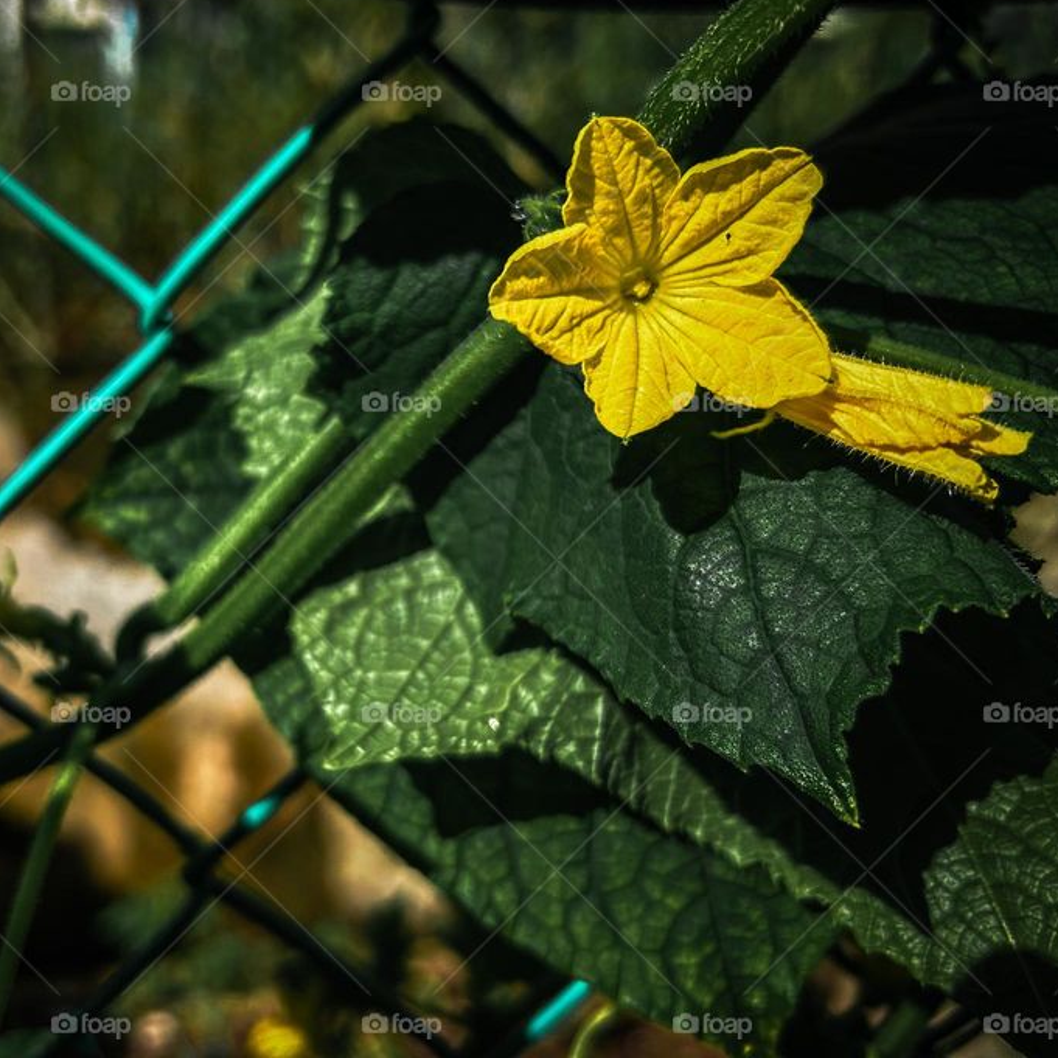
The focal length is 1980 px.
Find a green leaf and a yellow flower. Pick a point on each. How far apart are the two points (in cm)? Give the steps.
Green leaf: at (538, 710), depth: about 27.0 cm
Yellow flower: at (671, 277), depth: about 23.6 cm
Difference across the image: about 5.7 cm
Depth difference = 27.0 - 23.6 = 3.4 cm
Total distance = sqrt(difference across the image^2 + depth difference^2) = sqrt(5.7^2 + 3.4^2) = 6.6 cm
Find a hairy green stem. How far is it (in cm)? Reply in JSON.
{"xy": [358, 488], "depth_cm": 26.6}
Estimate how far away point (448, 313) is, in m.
0.265
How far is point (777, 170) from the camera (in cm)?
22.6
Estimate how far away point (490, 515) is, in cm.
26.6
